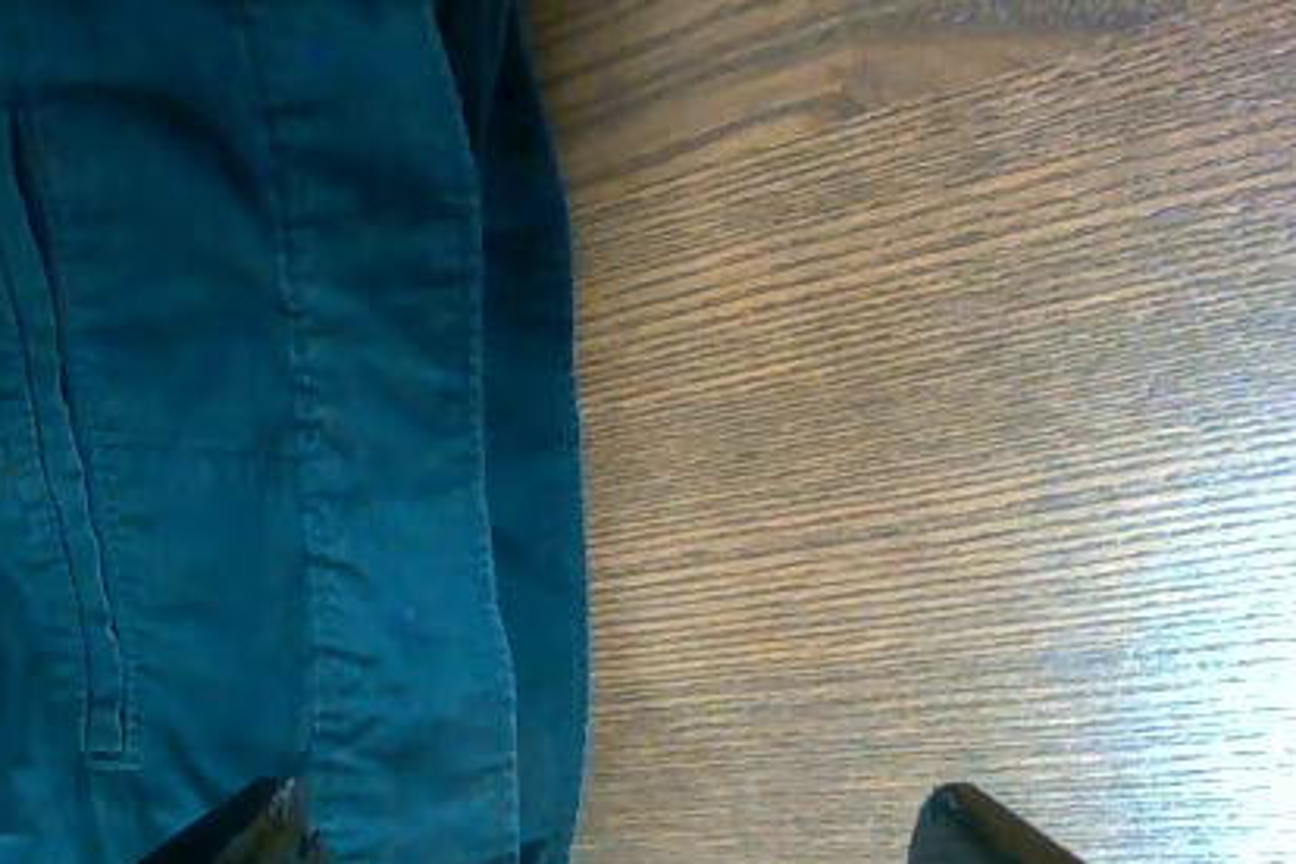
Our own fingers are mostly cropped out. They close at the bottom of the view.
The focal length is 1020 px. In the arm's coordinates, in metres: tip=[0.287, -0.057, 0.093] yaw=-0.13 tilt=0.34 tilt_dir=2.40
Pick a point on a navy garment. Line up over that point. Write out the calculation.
Navy garment: at (101, 521)
Where the gripper would land: (767, 519)
Gap right in the picture ~ -0.140 m
Gap up in the picture ~ -0.008 m
Picture right, in the arm's axes = (cos(yaw), sin(yaw)) = (cos(-0.13), sin(-0.13)) = (0.992, -0.130)
Picture up, in the arm's axes = (-sin(yaw), cos(yaw)) = (0.130, 0.992)
Move = gap right * picture right + gap up * picture up = -0.140 * (0.992, -0.130) + (-0.008) * (0.130, 0.992) = (-0.140, 0.010) m
Target = tip + move = (0.287, -0.057) + (-0.140, 0.010) = (0.147, -0.047) m
Distance to move = sqrt((-0.140)**2 + 0.010**2) = 0.140 m
Lined up before the move (within 0.02 m)? 0.140 >= 0.02, so no
